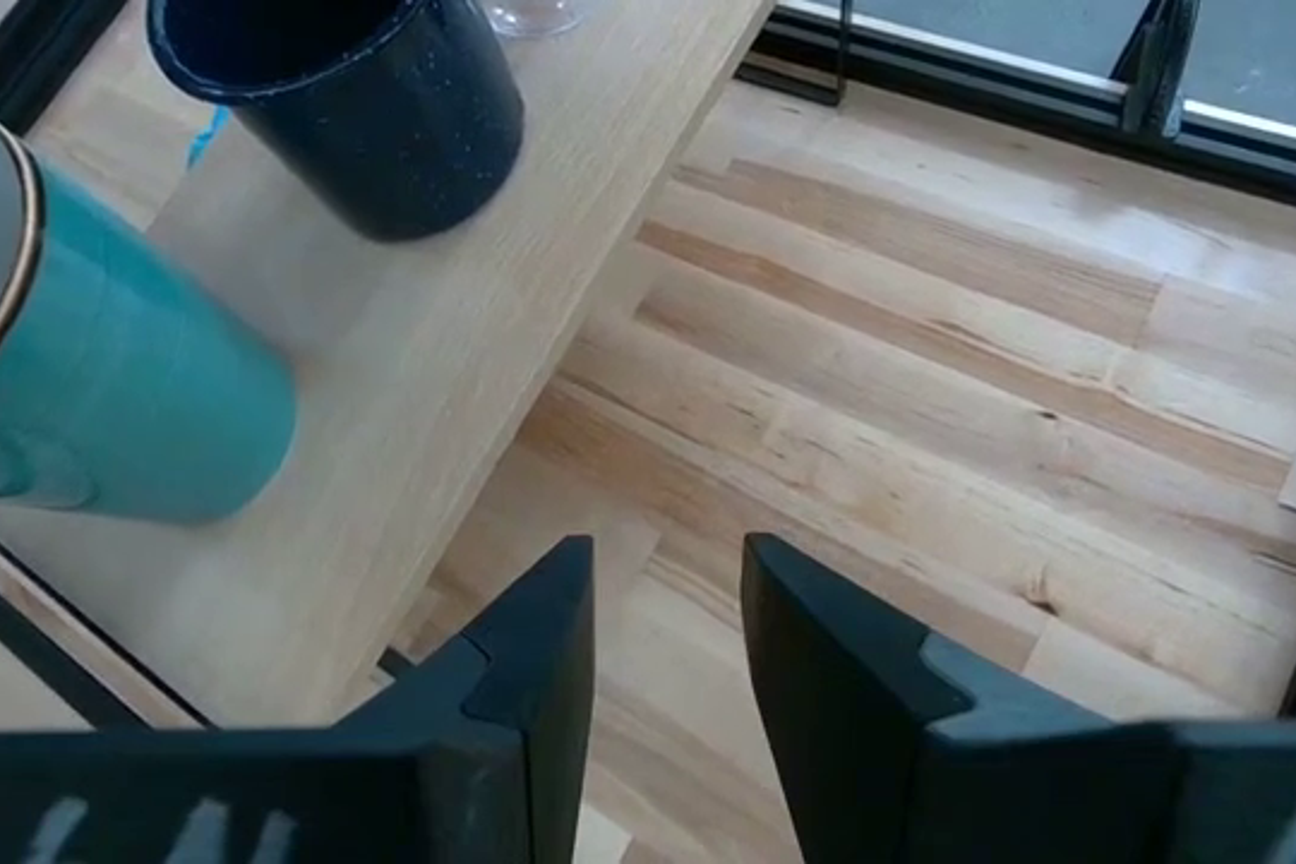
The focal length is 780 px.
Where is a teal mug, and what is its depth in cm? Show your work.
Location: (111, 404)
Opposite edges: (33, 504), (70, 184)
Span in pixels = √((70 - 33)² + (504 - 184)²) = 322 px
Real span ≈ 9.1 cm
Depth = focal length · real span / span in pixels = 780 · 9.1 / 322 = 22.0 cm
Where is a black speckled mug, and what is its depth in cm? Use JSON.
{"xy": [366, 82], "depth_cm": 21.8}
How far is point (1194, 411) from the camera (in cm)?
35.4
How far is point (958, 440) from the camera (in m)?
0.375
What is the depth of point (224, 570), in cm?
27.5
